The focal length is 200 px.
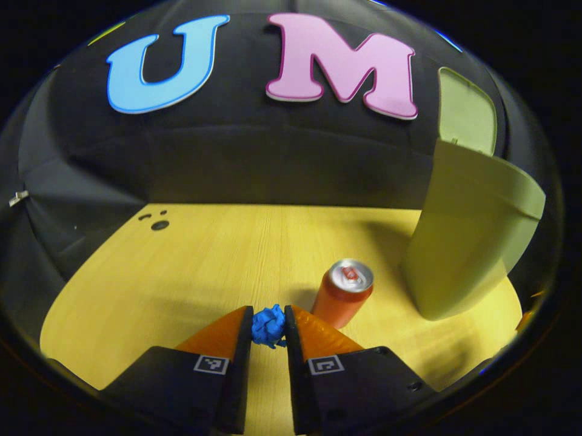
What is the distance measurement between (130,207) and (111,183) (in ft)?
0.404

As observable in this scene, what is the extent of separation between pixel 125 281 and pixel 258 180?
16.16 inches

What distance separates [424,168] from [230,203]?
575 millimetres

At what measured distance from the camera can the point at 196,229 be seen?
1.445ft

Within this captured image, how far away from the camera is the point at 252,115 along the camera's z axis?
0.362m

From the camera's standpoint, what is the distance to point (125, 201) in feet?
1.552

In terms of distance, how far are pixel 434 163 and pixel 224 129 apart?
0.424 meters

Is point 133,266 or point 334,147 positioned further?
point 334,147

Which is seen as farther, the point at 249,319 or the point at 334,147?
the point at 334,147

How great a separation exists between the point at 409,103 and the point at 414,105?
16mm

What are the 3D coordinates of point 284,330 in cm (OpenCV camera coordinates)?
(-0.3, 8.5, 11.2)

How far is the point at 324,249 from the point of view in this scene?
400 millimetres

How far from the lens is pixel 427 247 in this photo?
0.881ft

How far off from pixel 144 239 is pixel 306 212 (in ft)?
1.432

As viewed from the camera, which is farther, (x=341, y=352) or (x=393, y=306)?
(x=393, y=306)

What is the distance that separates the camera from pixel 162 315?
0.216 metres

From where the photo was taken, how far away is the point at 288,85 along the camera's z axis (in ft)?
1.044

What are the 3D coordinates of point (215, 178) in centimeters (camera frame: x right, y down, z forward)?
(-19.3, -11.6, 47.4)

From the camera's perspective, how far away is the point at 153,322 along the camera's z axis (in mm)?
200

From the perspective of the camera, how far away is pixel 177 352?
56mm

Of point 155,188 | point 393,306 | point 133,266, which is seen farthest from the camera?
point 155,188

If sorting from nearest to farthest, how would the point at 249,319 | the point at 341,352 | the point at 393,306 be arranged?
1. the point at 341,352
2. the point at 249,319
3. the point at 393,306

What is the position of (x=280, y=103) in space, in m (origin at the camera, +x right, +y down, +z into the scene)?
(-0.015, -0.276, 0.349)
